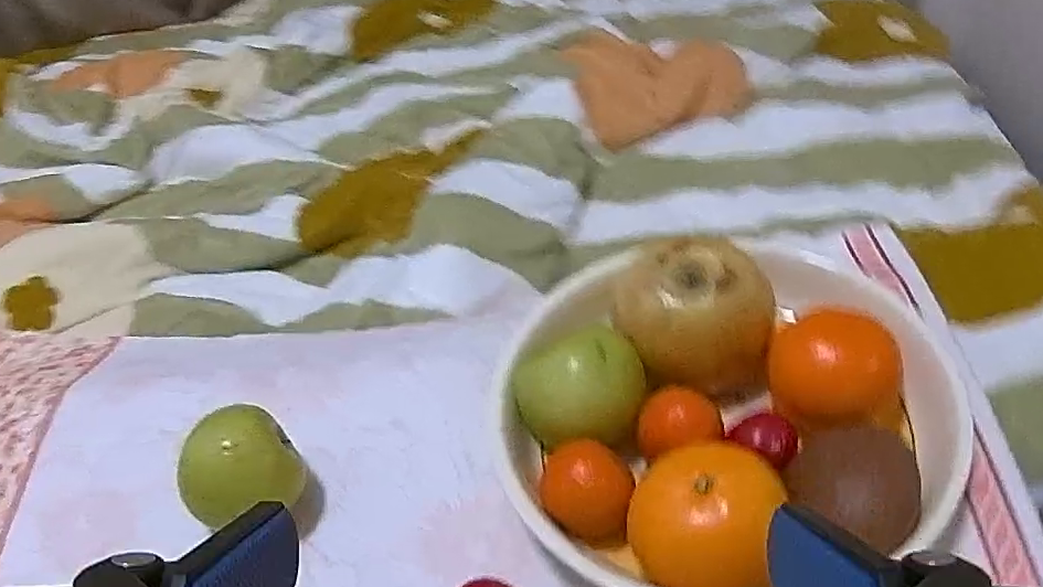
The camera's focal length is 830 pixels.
Question: I want the one farther from the camera, the striped quilt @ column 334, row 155 or the white bowl.
Answer: striped quilt

Question: Check whether the width of the apple @ column 579, row 388 is under 5.1 inches.
Answer: yes

Question: distance the striped quilt @ column 334, row 155 and the apple @ column 579, row 388
(Unit: inches) No need to be exact.
Answer: 26

Question: Estimate how far from the lens the apple @ column 579, row 388 is. (Unit: inches) No need to be exact.
Answer: 13

